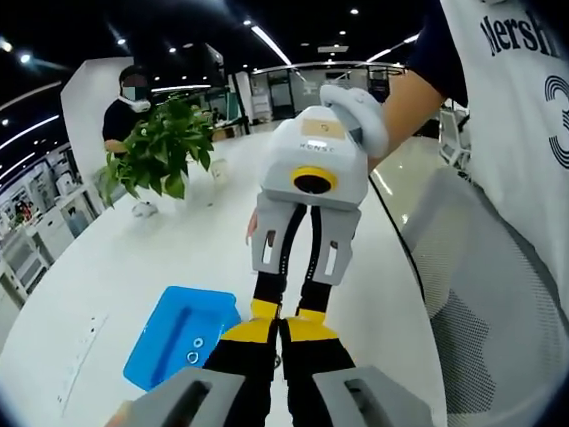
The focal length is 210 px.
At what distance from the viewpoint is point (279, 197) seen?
0.532 feet

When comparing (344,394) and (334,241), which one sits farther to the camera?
(334,241)

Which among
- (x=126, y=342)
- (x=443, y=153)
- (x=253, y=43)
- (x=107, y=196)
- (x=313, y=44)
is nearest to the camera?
(x=126, y=342)

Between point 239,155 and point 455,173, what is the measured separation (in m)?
1.015

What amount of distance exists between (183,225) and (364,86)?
6.393 m

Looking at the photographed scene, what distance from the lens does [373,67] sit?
4.597 meters

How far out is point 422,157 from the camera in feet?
10.303

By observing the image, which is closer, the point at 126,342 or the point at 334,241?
the point at 334,241

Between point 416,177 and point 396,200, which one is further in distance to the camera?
point 416,177

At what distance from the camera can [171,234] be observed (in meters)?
0.506

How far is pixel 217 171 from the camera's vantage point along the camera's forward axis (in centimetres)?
72.3

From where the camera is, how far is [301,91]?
545.7 cm

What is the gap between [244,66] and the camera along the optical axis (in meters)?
4.811

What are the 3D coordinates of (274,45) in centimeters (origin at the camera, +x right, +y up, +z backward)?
(-19.5, 409.5, -392.4)

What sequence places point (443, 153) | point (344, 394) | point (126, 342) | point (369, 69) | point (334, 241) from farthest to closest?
point (369, 69), point (443, 153), point (126, 342), point (334, 241), point (344, 394)

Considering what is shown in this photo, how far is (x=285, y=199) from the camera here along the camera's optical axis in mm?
164

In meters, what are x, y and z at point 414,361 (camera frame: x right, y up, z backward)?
(0.166, -0.181, -0.176)

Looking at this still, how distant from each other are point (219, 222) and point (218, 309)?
28.2 centimetres

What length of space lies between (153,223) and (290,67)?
624.2cm

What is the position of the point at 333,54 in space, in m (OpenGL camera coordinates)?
(1.427, 4.533, -4.630)

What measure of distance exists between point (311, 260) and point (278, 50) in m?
5.866

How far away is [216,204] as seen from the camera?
0.614 meters

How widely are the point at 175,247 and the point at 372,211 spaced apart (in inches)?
18.81
